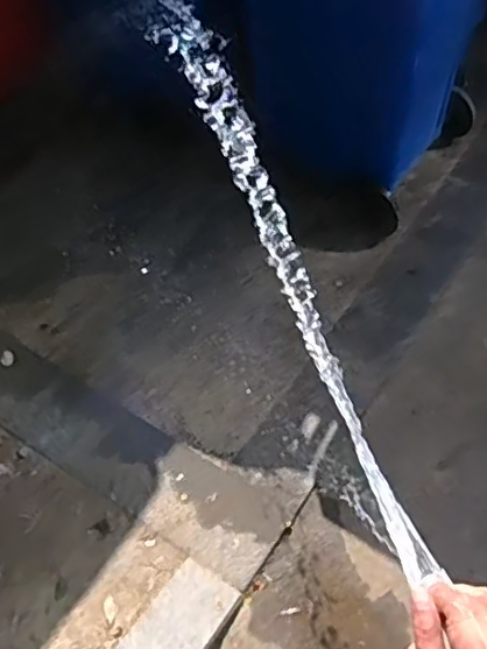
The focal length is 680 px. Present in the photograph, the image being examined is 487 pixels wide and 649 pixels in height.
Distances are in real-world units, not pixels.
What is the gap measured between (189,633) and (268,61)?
1426 millimetres

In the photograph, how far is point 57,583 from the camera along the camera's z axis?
5.042 feet

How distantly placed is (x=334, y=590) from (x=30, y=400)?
2.915 ft

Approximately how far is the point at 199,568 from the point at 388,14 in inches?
54.58

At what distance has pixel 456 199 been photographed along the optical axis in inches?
81.20

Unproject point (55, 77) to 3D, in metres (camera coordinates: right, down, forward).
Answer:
(-0.597, -0.803, 2.290)

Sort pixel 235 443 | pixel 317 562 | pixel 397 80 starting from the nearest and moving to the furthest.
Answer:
1. pixel 317 562
2. pixel 235 443
3. pixel 397 80

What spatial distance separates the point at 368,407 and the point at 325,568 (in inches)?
16.82

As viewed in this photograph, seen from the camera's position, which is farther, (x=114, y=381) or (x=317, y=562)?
(x=114, y=381)

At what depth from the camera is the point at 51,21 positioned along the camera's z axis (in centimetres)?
226.6

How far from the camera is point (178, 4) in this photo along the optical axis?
144.6cm

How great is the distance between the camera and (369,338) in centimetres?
178.2

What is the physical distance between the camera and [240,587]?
1.485m

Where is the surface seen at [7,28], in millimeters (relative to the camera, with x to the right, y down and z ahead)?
(-730, -936, 2248)

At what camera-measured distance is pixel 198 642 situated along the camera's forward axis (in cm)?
141.5

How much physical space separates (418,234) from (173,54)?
0.814 meters

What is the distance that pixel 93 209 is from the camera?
210.3 cm

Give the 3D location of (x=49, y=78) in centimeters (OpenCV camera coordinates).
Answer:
(-62.3, -80.9, 232.2)

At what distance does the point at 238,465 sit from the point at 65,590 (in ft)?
1.459

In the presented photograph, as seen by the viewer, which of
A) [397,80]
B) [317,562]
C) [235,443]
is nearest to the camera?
[317,562]

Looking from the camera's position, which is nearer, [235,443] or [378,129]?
[235,443]

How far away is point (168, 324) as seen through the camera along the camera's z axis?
188.3cm

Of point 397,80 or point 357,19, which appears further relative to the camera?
point 397,80
